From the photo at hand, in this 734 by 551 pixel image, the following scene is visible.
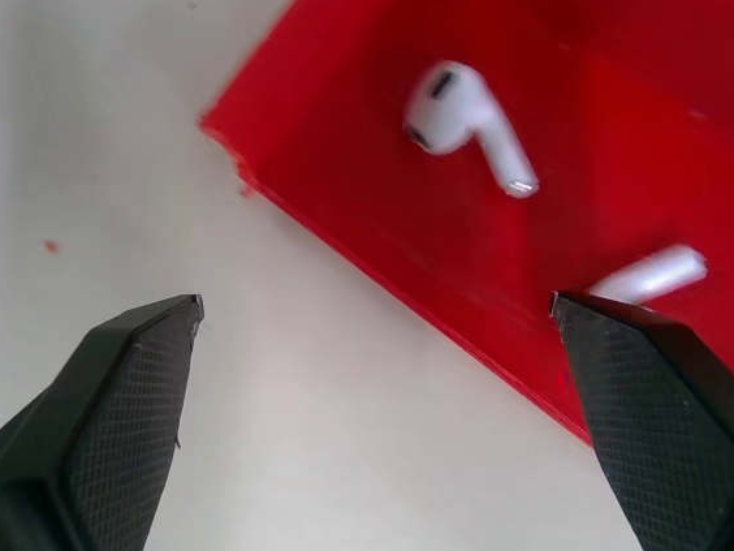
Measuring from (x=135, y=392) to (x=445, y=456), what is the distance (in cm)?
10.1

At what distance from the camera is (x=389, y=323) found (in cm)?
15.1

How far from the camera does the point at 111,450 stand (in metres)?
0.064

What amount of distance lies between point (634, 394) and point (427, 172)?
96mm

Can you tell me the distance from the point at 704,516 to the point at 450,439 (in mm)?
88

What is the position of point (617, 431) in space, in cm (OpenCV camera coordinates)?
(4.0, 2.5, 8.1)

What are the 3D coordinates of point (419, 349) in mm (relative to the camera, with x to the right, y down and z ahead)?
(15, 22, 150)

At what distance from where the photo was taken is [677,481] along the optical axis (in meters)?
0.067

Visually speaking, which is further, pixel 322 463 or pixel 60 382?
pixel 322 463

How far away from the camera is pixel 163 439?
0.268ft

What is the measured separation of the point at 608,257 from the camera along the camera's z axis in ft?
0.515

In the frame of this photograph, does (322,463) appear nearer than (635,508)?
No

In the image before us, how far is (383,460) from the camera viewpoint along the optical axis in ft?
0.500

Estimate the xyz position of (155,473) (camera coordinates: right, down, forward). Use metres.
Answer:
(-0.033, 0.031, 0.078)

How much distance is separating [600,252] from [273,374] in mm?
106

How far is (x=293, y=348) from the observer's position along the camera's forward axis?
15.4 centimetres

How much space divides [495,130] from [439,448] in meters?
0.094

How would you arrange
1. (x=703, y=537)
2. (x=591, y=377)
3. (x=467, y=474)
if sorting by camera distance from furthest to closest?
(x=467, y=474)
(x=591, y=377)
(x=703, y=537)

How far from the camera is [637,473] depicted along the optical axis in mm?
76

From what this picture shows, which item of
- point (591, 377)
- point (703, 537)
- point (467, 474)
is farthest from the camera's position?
point (467, 474)

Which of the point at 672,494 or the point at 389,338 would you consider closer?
the point at 672,494

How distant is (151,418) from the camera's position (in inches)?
3.01
